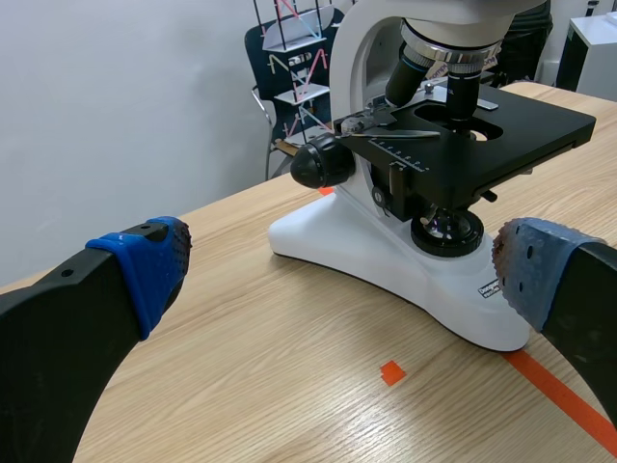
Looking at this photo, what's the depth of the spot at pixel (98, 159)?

Approximately 120.2cm.

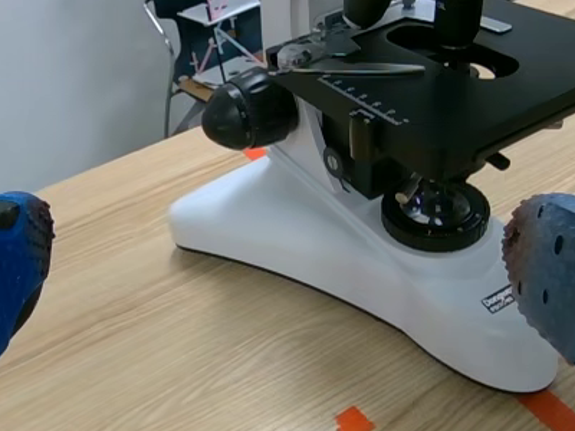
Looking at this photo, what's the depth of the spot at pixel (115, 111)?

Approximately 151.2cm.

